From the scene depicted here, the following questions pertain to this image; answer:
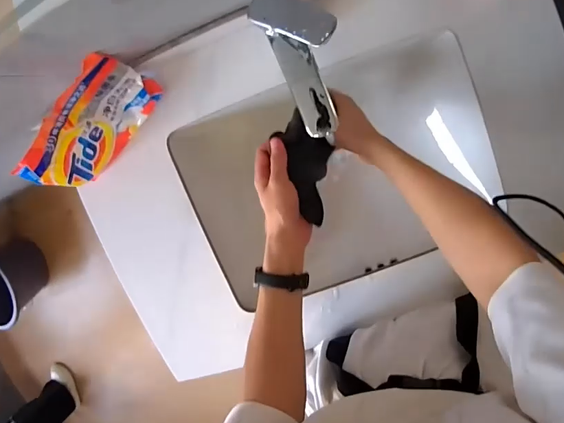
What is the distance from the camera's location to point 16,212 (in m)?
1.49

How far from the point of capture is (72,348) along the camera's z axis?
65.50 inches

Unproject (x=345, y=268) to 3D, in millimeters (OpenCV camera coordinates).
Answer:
(112, 102, 746)

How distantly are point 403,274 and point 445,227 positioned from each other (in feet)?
0.59

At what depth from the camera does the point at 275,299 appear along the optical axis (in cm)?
46.7

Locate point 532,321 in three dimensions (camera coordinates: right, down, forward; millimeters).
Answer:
(198, 90, 287)

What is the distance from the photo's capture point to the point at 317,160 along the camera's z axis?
53.5 centimetres

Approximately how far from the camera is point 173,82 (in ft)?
1.84

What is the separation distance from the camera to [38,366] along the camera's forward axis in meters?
1.66

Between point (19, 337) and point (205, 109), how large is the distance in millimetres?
1685

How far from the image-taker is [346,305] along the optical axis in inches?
24.33

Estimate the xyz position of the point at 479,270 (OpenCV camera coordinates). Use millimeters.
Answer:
(200, 61, 396)

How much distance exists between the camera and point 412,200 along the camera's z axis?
1.526 feet

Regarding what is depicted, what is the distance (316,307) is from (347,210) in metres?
0.19

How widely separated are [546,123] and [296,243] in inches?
15.82

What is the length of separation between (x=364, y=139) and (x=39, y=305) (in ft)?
5.48

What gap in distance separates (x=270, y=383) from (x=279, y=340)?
0.162 feet

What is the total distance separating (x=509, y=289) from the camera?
32.3 cm
